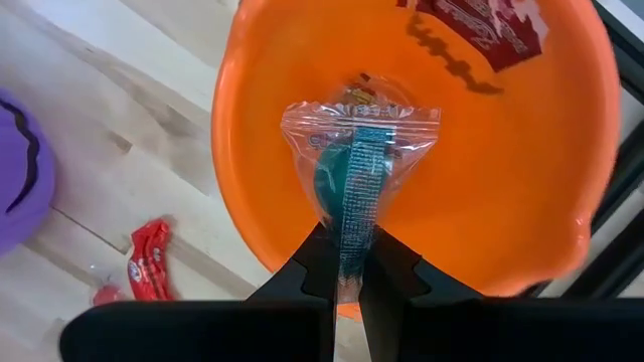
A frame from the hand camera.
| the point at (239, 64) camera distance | 12.7 centimeters |
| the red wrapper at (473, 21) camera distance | 16.2 centimeters |
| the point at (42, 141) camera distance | 24.2 centimeters |
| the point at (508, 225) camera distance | 16.5 centimeters |
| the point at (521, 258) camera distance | 14.8 centimeters |
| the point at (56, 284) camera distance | 28.7 centimeters |
